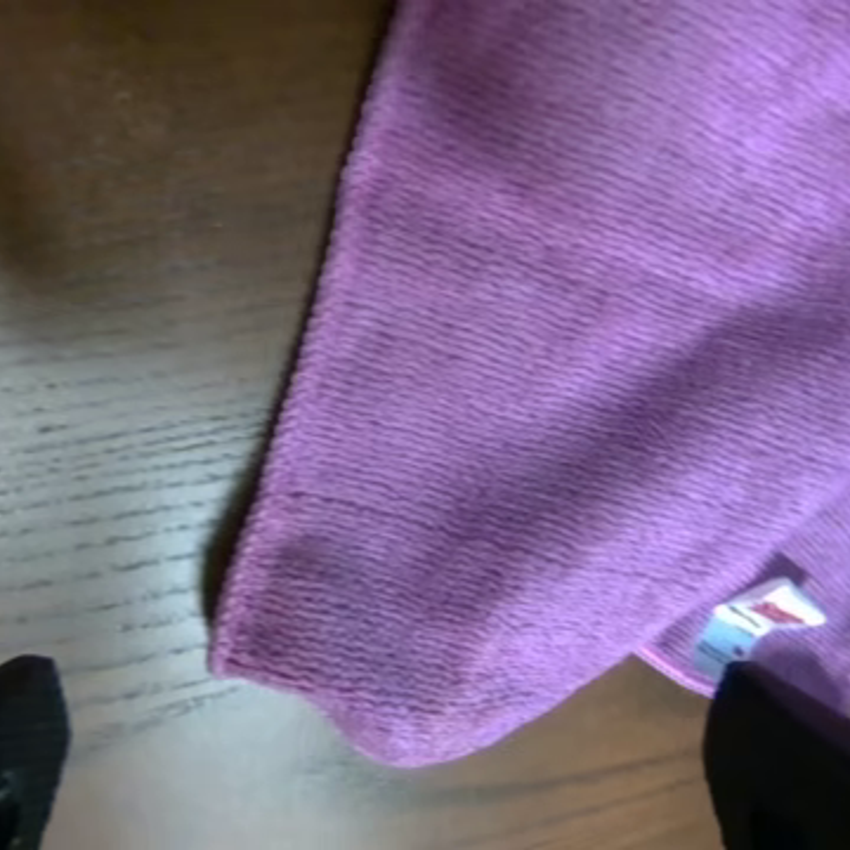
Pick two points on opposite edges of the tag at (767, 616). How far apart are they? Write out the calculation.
Real span: about 3.7 cm
Opposite edges: (694, 655), (807, 595)
Span in pixels = sqrt((807 - 694)^2 + (655 - 595)^2) = 128 px
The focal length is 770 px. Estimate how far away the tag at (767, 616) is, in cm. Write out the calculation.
Depth = focal length * real span / span in pixels = 770 * 3.7 / 128 = 22.3 cm
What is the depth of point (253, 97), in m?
0.131
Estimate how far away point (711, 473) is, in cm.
19.3
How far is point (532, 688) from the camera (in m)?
0.206
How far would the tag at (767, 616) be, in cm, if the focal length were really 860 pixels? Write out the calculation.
Depth = focal length * real span / span in pixels = 860 * 3.7 / 128 = 24.9 cm
